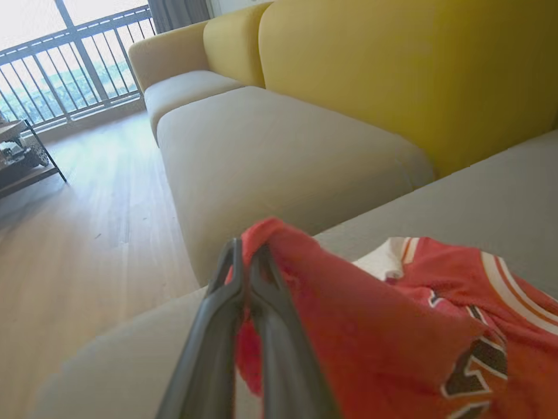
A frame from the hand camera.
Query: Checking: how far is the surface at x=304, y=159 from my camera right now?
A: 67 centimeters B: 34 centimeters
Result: A
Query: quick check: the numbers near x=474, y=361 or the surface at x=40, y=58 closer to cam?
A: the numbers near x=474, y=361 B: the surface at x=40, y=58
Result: A
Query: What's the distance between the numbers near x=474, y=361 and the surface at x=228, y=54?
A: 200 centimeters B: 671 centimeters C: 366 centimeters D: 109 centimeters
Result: A
